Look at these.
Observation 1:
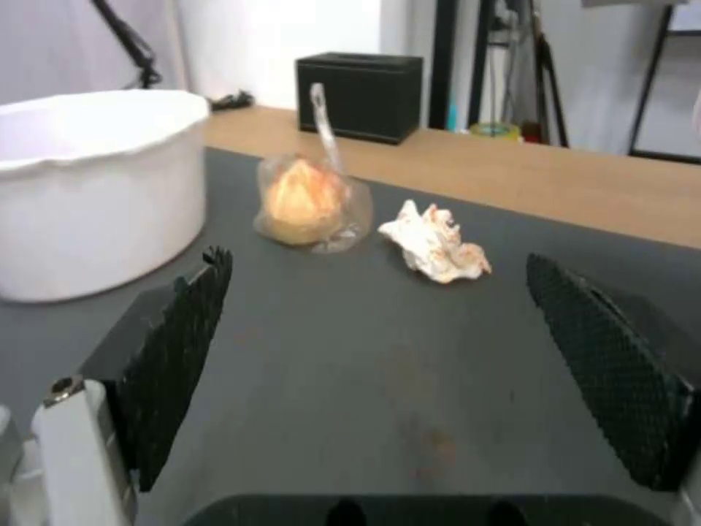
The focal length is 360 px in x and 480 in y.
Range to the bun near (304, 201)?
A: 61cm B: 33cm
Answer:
B
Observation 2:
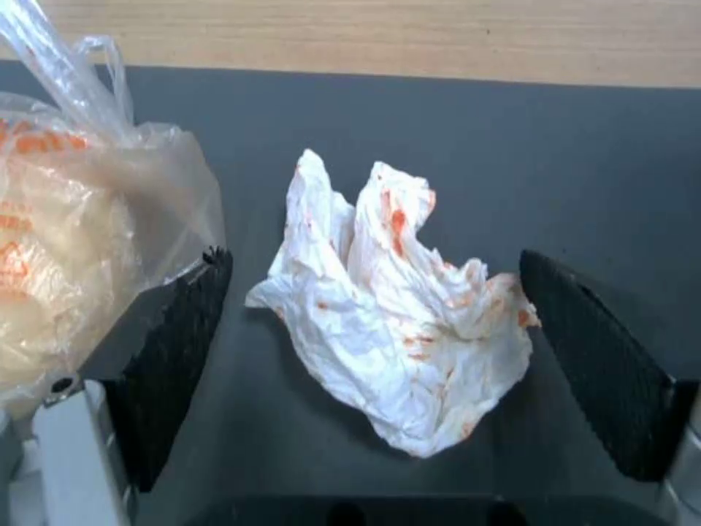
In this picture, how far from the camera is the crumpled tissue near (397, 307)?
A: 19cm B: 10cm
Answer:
B
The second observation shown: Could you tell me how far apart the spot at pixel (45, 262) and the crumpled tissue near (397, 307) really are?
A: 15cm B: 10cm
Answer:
B
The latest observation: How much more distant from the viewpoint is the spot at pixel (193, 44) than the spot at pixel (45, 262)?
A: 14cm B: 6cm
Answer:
A
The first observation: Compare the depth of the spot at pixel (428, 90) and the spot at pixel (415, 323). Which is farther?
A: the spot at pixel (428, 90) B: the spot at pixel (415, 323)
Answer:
A
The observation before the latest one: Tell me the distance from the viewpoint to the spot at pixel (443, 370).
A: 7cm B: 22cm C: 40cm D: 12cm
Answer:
B
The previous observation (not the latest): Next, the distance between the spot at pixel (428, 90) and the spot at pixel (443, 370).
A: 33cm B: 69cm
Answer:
B
